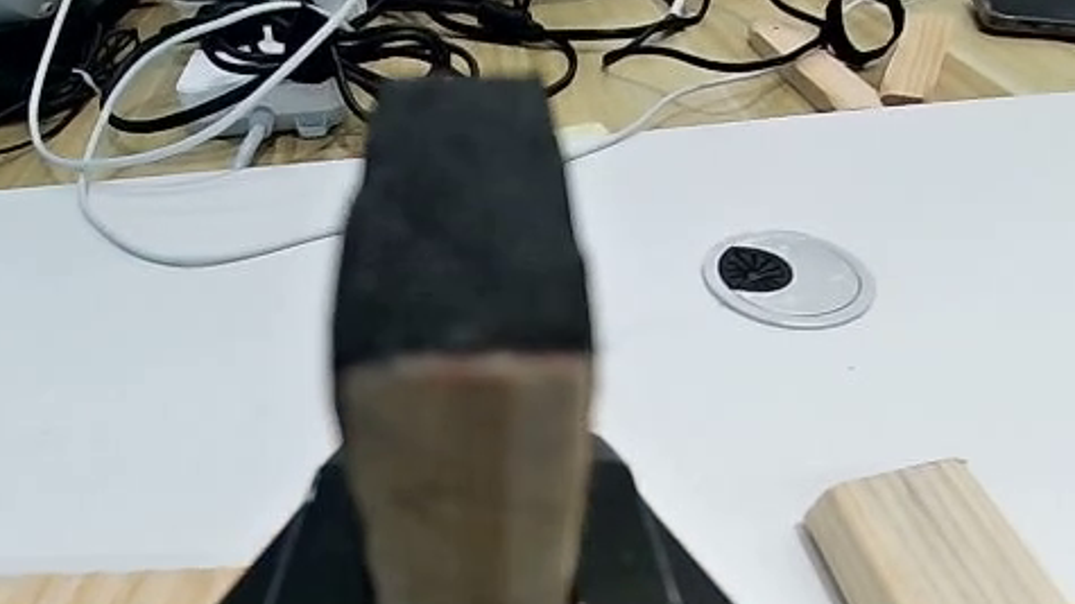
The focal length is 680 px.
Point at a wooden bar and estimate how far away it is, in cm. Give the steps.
Location: (469, 419)
Opposite edges: (347, 484), (587, 484)
Size in pixels = 587 - 347 = 240 px
Real size ≈ 1.6 cm
Distance from the camera = focal length · real size / size in pixels = 680 · 1.6 / 240 = 4.5 cm
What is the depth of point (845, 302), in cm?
24.2
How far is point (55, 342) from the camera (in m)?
0.251
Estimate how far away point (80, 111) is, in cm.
40.5
